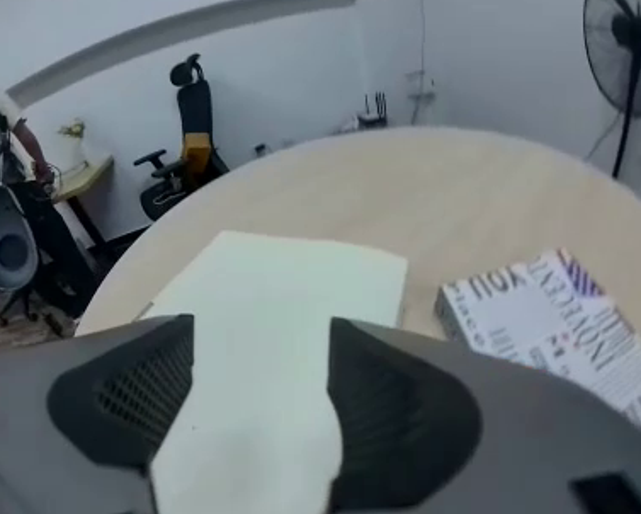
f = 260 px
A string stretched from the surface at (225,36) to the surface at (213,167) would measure 0.9 m.
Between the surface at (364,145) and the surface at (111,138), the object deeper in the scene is the surface at (111,138).
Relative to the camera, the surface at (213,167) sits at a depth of 1.3 m.
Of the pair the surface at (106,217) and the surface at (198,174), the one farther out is the surface at (106,217).
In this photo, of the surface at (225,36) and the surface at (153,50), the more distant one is the surface at (225,36).
